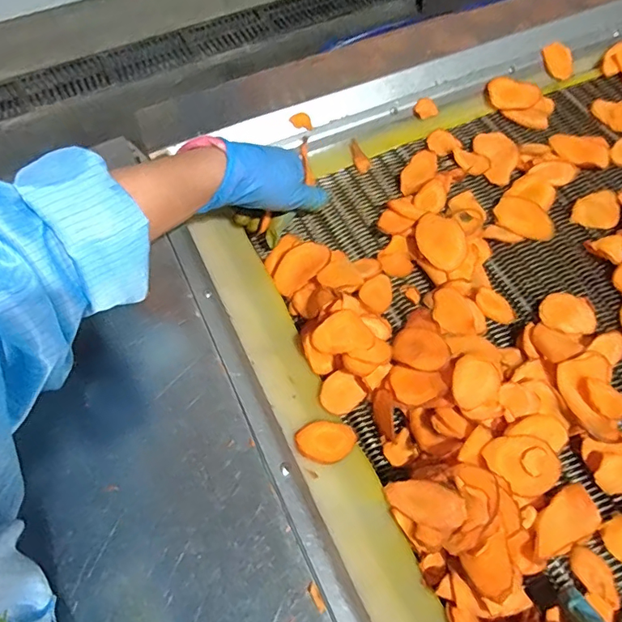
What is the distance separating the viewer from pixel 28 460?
0.34 m

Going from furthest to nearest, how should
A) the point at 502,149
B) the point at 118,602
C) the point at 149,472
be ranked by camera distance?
1. the point at 502,149
2. the point at 149,472
3. the point at 118,602

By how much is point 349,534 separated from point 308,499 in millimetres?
39

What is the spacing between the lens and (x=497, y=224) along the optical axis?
0.49m

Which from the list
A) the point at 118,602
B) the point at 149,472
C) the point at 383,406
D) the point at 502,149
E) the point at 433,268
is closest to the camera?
the point at 118,602

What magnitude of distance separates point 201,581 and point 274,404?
0.13 meters

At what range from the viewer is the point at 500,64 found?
1.869ft

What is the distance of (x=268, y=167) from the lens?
0.40m

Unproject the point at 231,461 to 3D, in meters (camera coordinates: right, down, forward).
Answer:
(-0.058, 0.109, 0.343)

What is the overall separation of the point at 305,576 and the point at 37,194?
298 mm

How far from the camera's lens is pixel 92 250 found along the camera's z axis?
12.46 inches

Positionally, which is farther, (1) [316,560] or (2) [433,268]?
(2) [433,268]

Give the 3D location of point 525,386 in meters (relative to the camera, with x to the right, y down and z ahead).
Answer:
(0.179, 0.063, 0.395)

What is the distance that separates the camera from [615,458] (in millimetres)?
379

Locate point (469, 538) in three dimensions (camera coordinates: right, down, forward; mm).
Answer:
(110, 157, 328)

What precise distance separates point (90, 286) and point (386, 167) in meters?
0.34

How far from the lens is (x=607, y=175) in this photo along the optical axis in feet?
1.69

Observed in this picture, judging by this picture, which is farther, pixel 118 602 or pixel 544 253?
pixel 544 253

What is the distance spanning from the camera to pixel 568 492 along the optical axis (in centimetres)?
37.4

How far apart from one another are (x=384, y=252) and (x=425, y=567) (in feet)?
0.92

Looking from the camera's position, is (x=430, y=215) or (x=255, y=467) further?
(x=430, y=215)

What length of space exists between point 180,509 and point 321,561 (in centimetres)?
10.4

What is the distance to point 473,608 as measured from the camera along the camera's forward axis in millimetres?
329
